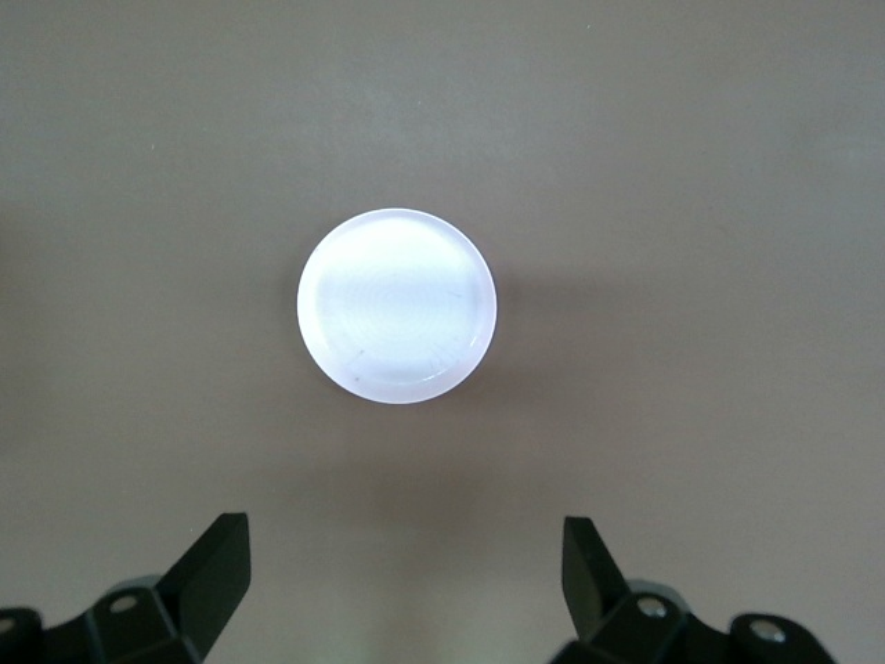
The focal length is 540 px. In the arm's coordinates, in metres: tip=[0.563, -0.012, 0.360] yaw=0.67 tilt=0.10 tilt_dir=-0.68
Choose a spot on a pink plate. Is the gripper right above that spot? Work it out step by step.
Pink plate: pixel (397, 327)
Going straight down, the gripper lands at: (422, 315)
Gap right in the image ≈ -0.024 m
Gap up in the image ≈ -0.011 m
Image right, in the arm's axes = (cos(yaw), sin(yaw)) = (cos(0.67), sin(0.67)) = (0.784, 0.621)
Image up, in the arm's axes = (-sin(yaw), cos(yaw)) = (-0.621, 0.784)
Move = gap right · image right + gap up · image up = -0.024 · (0.784, 0.621) + (-0.011) · (-0.621, 0.784) = (-0.012, -0.024) m
Target = tip + move = (0.563, -0.012) + (-0.012, -0.024) = (0.551, -0.036) m
Length of the move = √((-0.012)² + (-0.024)²) = 0.027 m
Lined up (within 0.02 m)? 0.027 ≥ 0.02, so no
